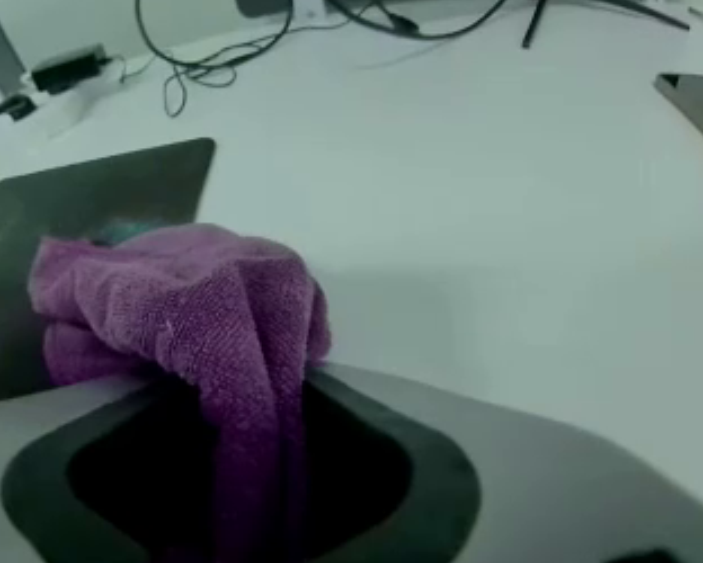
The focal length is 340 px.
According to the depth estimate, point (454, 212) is 7.1 in from the camera.
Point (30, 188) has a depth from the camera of 8.1 in.
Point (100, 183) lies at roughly 7.9 in from the camera.
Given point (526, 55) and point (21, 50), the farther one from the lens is point (21, 50).
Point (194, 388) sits 3.5 in from the camera.
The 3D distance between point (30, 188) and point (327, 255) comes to 10.9 in.
